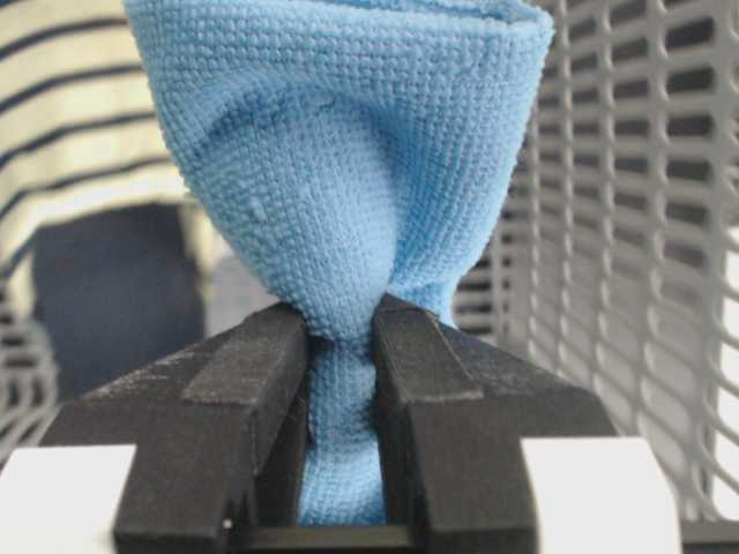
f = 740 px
Input: From the surface at (173, 179), how far is the surface at (196, 270)?
Output: 0.059 m
Input: What's the depth to the surface at (146, 130)?
Output: 0.294 m
Input: I want to know how far the surface at (173, 189) is from the camera.
Output: 0.297 m
Input: Between the surface at (116, 361) and the surface at (173, 179), which is at greater depth?
Output: the surface at (116, 361)
